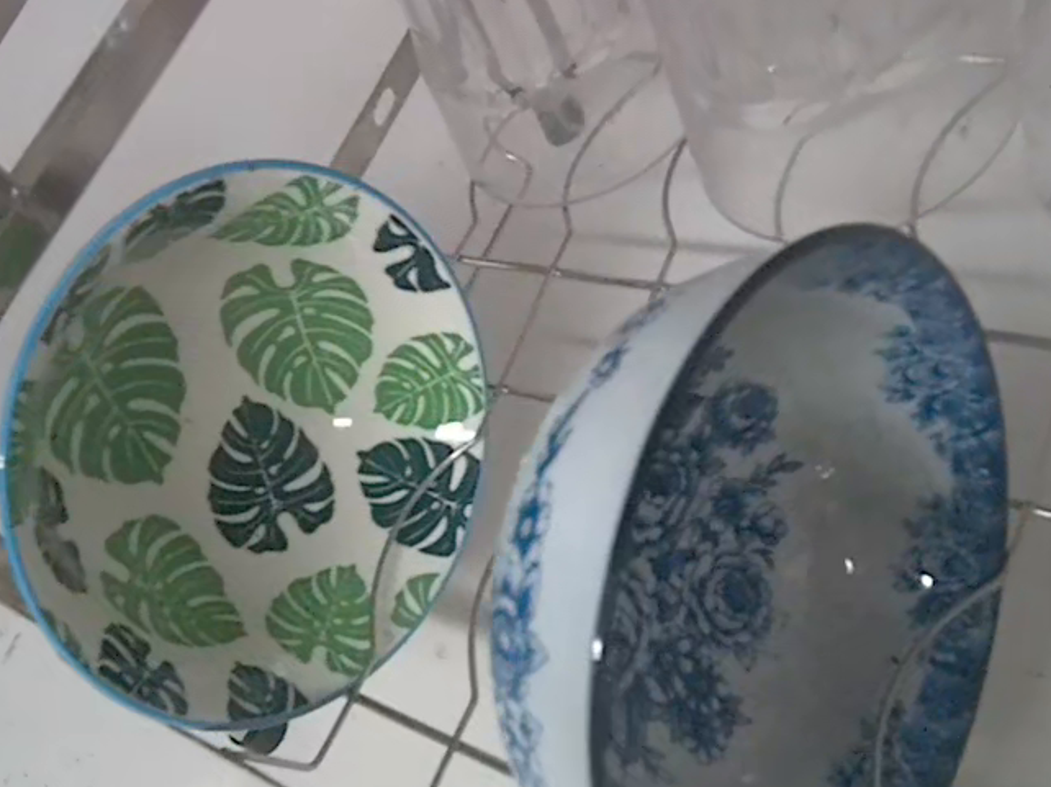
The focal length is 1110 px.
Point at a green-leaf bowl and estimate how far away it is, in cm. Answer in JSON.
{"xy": [252, 447], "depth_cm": 29.0}
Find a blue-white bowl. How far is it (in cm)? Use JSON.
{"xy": [763, 599], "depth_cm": 23.0}
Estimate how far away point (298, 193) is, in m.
0.248
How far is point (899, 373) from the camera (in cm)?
20.7
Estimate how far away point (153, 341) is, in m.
0.261
